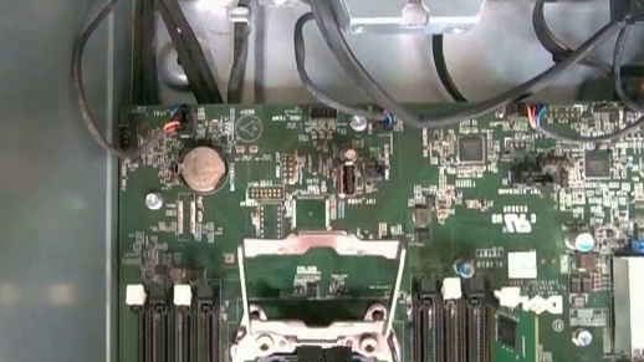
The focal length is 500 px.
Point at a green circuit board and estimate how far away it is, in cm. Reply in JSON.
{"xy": [484, 194], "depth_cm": 22.6}
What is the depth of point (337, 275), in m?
0.225
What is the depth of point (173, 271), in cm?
22.3
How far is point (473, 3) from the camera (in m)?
0.146
